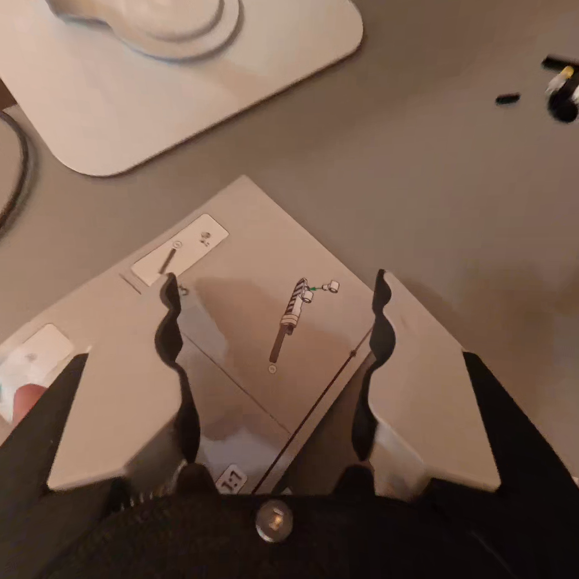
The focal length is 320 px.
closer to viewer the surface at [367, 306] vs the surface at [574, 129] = surface at [367, 306]
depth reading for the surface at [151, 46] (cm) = 20.1
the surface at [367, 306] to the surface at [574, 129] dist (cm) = 21.6
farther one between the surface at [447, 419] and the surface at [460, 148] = surface at [460, 148]
